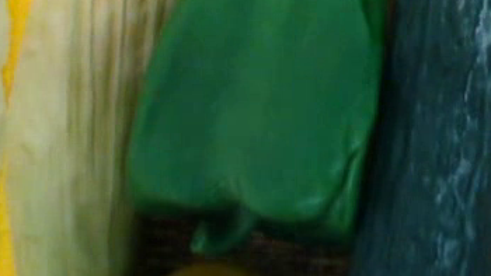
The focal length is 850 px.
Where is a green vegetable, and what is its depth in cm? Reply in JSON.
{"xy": [256, 118], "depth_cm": 21.2}
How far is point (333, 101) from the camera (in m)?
0.210
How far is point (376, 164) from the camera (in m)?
0.214
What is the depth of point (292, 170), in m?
0.209
